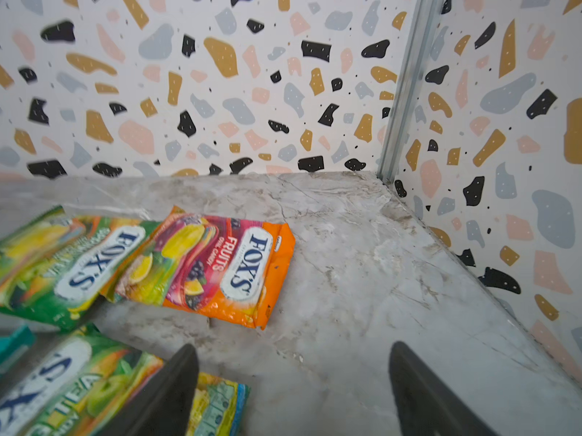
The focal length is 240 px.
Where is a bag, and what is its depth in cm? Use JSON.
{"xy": [210, 265], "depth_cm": 24.2}
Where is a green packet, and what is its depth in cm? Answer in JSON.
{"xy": [38, 277], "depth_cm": 21.9}
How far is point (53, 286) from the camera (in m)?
0.217
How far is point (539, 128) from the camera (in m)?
0.273
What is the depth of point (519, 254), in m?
0.297
